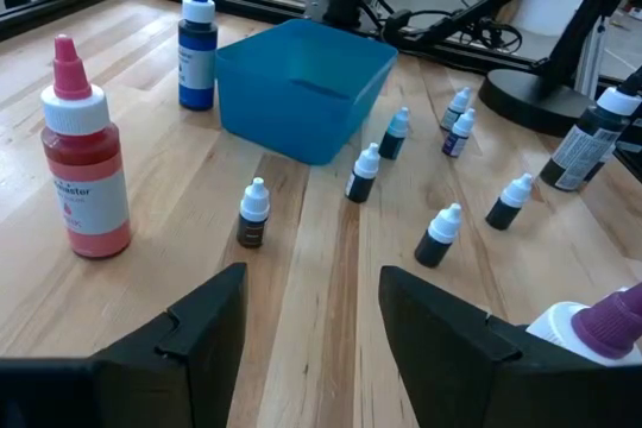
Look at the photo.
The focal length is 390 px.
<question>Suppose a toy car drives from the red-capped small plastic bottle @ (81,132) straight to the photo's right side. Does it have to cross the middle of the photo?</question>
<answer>yes</answer>
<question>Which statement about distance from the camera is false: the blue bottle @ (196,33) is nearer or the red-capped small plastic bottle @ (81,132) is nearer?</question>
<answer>the blue bottle is nearer</answer>
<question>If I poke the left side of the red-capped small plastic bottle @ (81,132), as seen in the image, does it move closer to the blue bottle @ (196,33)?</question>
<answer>yes</answer>
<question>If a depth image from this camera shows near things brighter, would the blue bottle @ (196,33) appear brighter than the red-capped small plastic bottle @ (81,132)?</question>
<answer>no</answer>
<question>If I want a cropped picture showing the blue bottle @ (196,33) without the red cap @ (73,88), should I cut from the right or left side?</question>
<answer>left</answer>
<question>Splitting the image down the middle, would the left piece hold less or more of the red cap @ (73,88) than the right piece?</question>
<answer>more</answer>
